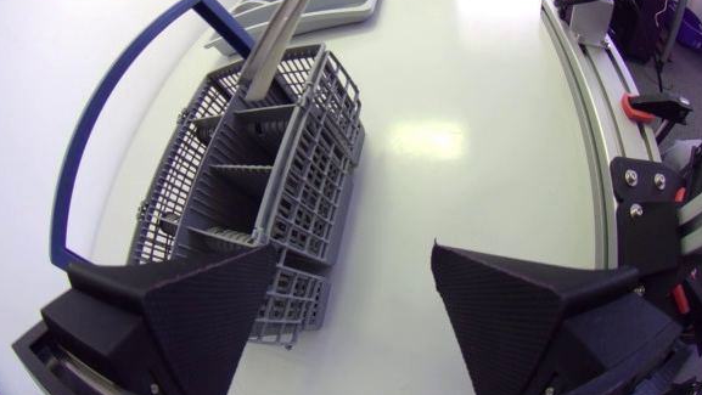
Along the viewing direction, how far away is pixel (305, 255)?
roughly 20.0 cm
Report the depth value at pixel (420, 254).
roughly 22.6 cm
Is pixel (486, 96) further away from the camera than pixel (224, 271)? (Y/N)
Y
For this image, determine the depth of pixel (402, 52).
roughly 32.3 cm
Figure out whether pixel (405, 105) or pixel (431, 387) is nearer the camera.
pixel (431, 387)
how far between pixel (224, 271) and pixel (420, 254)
roughly 18.6 cm
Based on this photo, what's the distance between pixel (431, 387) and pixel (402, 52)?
roughly 37.4 cm
